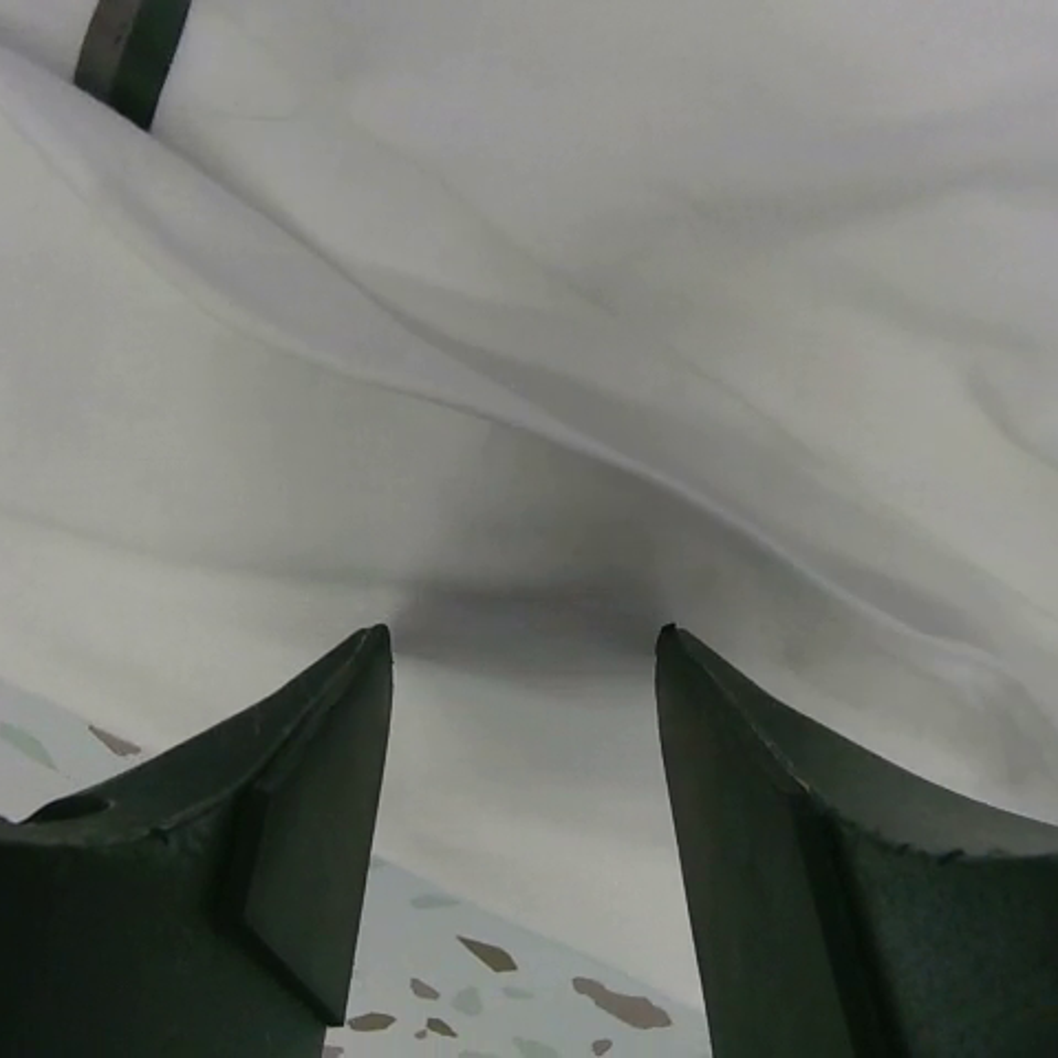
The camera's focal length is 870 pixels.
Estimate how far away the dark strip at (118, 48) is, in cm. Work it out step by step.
Real span ≈ 1.2 cm
Edges: (84, 37), (170, 65)
Span in pixels = √((170 − 84)² + (65 − 37)²) = 90 px
Distance from the camera = focal length × real span ÷ span in pixels = 870 × 1.2 ÷ 90 = 11.6 cm
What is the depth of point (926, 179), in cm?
11.7
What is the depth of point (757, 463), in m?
0.140
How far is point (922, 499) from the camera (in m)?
0.143
